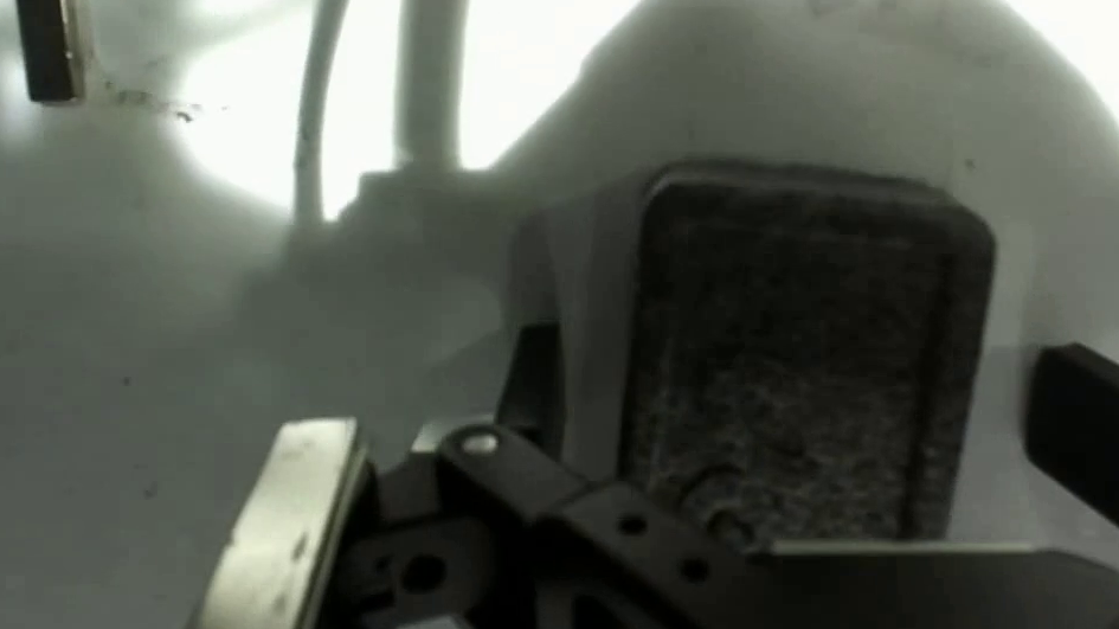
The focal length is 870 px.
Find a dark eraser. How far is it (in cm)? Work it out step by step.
Position in the image: (803, 357)
Edge pixels: (629, 342), (973, 379)
Apparent span = √((973 − 629)² + (379 − 342)²) = 346 px
Actual span ≈ 5.7 cm
Distance = focal length × actual span ÷ apparent span = 870 × 5.7 ÷ 346 = 14.3 cm
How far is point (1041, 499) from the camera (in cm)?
15.6
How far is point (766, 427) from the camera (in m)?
0.148
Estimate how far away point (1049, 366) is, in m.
0.151
